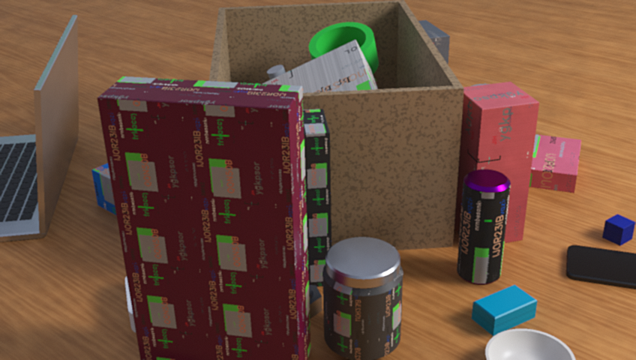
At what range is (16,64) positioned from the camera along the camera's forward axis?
1.69 metres

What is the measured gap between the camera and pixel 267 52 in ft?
4.15

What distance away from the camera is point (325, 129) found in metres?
0.84

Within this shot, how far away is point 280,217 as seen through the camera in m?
0.69

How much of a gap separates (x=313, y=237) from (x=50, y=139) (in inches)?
15.83

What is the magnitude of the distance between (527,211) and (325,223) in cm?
34.4

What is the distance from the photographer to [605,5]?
78.73 inches

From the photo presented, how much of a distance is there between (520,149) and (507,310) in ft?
0.70

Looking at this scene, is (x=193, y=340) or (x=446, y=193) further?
(x=446, y=193)

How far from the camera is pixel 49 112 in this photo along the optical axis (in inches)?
40.02

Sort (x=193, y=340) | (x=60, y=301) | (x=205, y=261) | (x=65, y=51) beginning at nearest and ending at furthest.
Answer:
1. (x=205, y=261)
2. (x=193, y=340)
3. (x=60, y=301)
4. (x=65, y=51)

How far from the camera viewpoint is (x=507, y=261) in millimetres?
971

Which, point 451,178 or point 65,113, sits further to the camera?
point 65,113

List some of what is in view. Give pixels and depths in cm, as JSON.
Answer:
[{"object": "jar", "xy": [362, 298], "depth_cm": 76.7}, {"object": "block", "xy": [504, 310], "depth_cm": 84.2}]

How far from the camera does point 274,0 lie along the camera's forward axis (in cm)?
211.6

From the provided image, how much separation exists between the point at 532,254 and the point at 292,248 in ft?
1.33

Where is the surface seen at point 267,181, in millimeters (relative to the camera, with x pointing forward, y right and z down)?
(680, -45, 2)

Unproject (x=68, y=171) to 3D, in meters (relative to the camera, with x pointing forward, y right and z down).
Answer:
(1.220, -0.395, -0.014)
